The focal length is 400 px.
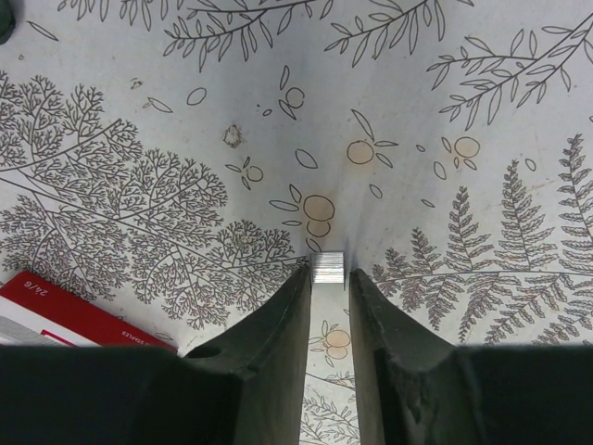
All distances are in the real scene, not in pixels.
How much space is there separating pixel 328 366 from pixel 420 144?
0.338 feet

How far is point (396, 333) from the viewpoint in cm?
8.2

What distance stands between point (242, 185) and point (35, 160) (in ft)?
0.230

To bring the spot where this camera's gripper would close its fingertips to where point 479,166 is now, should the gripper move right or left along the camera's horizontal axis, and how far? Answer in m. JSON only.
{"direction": "right", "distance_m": 0.047}

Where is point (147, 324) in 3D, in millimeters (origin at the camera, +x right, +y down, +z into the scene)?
(-61, 43, 172)

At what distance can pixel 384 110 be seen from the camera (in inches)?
4.78

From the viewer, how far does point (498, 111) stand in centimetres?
11.7

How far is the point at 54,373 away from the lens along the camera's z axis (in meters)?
0.034

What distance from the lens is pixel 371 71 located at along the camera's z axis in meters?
0.117

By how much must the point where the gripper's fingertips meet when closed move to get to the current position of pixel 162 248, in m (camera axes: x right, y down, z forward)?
(-0.062, -0.010, 0.005)

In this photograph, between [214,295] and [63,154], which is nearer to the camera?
[63,154]

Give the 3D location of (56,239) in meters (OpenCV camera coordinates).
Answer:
(-0.089, 0.006, 0.156)

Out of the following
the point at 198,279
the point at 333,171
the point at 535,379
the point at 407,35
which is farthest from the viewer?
the point at 198,279

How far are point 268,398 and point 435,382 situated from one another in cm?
3.3

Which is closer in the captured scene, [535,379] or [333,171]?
[535,379]

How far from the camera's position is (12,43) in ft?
0.410

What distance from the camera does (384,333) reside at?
0.082 m

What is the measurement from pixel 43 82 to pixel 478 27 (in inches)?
5.15

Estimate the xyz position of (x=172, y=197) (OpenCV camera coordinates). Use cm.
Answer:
(-4.2, -0.8, 14.3)

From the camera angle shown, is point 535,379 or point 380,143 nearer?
point 535,379

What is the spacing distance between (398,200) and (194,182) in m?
0.070

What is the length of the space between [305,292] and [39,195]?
10.0 centimetres

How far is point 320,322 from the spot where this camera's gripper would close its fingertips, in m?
0.025

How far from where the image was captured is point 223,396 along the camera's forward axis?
4.7 cm

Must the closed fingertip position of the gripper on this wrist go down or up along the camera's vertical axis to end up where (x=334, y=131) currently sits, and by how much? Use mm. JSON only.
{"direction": "up", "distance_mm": 49}

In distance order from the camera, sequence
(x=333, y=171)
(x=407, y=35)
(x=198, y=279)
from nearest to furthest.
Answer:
1. (x=407, y=35)
2. (x=333, y=171)
3. (x=198, y=279)

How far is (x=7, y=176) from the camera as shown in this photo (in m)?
0.146
